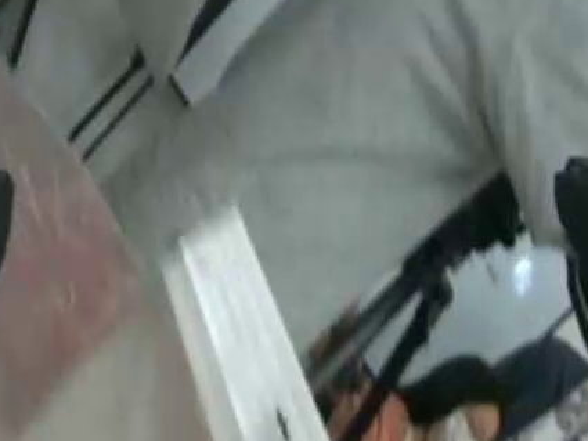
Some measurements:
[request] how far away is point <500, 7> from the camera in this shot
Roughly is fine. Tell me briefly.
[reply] The camera is separated from point <500, 7> by 79 cm.
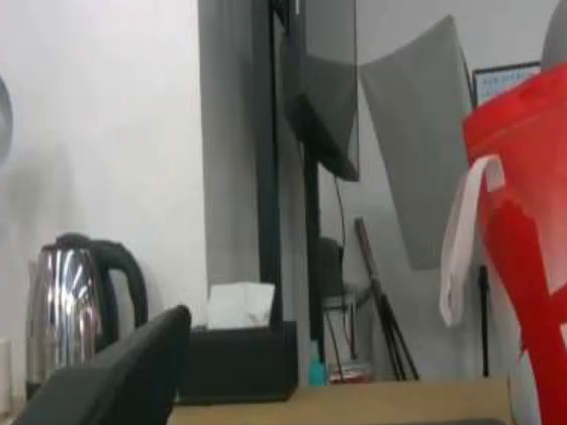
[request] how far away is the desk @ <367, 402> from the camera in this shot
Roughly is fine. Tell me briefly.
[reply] The camera is separated from the desk @ <367, 402> by 78 cm.
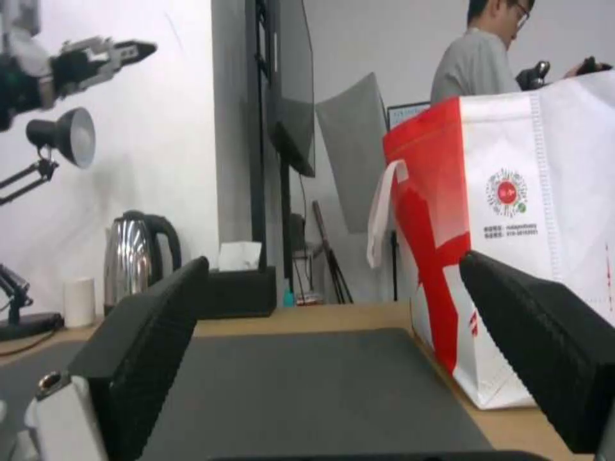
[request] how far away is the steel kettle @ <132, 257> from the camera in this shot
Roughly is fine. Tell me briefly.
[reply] The camera is separated from the steel kettle @ <132, 257> by 84 cm.
